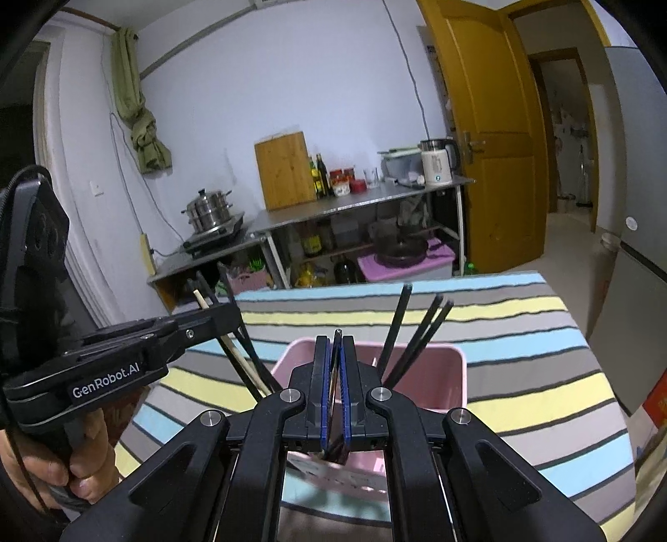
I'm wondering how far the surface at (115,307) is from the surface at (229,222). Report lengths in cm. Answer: Approximately 74.4 cm
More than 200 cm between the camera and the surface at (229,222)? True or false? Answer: False
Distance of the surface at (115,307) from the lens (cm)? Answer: Approximately 89.4 cm
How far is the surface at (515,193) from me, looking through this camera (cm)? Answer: Approximately 129.4 cm
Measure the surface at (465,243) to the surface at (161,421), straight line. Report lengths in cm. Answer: Approximately 166.8 cm
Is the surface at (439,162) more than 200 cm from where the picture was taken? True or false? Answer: False
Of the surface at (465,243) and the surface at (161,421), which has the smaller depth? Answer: The surface at (161,421)
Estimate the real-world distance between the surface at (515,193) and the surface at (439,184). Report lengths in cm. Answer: Approximately 69.9 cm
